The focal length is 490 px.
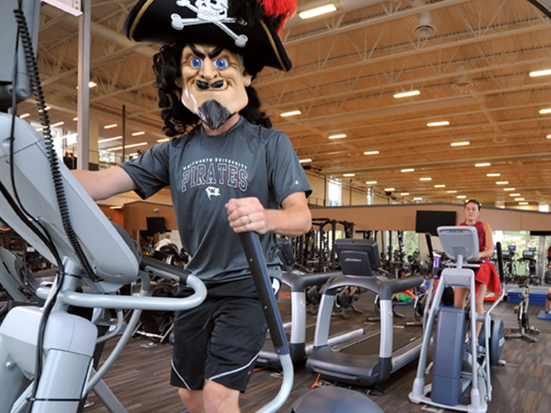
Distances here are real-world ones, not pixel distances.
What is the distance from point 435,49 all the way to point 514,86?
2446 mm

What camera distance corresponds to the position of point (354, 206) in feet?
42.0

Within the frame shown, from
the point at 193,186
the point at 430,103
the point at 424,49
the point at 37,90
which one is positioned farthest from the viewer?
the point at 430,103

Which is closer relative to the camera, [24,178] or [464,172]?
[24,178]

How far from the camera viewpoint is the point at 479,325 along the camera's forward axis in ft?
13.8

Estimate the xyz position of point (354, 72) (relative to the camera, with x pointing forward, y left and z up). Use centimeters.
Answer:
(1105, -186, 308)

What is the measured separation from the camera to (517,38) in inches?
329

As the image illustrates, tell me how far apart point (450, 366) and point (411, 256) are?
1024 centimetres

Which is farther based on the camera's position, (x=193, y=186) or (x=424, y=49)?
(x=424, y=49)

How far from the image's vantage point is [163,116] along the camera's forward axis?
182 cm

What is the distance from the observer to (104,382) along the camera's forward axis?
3.45 metres

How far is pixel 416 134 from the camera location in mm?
14520

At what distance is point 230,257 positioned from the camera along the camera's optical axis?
4.93 ft

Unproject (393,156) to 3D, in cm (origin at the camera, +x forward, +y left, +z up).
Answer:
(1803, -451, 190)

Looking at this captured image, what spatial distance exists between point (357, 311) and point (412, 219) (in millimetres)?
4783

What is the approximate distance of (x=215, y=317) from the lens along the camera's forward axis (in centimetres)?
150

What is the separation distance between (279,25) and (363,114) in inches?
428

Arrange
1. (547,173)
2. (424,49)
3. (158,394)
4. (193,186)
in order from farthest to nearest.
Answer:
1. (547,173)
2. (424,49)
3. (158,394)
4. (193,186)

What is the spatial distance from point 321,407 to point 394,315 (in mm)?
6451

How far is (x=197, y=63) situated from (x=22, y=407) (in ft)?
3.46

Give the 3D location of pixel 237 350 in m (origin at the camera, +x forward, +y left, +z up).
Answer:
(1.43, 0.10, -0.41)

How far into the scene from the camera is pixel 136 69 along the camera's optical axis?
12478 millimetres

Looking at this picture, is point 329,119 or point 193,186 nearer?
point 193,186
